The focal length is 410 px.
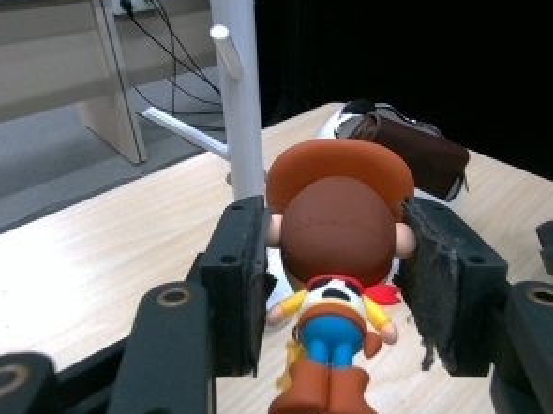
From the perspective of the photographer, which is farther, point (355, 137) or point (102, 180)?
point (102, 180)

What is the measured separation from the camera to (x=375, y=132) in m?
0.294

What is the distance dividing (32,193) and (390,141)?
1.670m

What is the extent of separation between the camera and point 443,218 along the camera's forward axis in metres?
0.092

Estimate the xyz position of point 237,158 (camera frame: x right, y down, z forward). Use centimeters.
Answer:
(-2.3, -2.9, 24.1)

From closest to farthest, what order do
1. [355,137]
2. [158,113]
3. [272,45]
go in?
1. [158,113]
2. [355,137]
3. [272,45]

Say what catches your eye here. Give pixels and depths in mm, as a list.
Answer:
- brown wallet (415, 148): 309 mm

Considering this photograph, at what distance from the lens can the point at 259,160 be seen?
0.245 metres

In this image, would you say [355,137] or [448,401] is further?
[355,137]

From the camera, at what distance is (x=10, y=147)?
1.932 m

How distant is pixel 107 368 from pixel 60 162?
6.499ft

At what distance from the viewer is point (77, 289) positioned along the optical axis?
0.344 meters

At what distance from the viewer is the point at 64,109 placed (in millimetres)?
2267

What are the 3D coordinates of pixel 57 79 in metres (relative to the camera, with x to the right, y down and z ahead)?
(-0.747, -0.437, 1.426)

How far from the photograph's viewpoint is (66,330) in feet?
1.022

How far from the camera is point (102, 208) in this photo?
0.433m

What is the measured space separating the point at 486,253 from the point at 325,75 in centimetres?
144.7

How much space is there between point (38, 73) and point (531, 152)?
4.921 feet
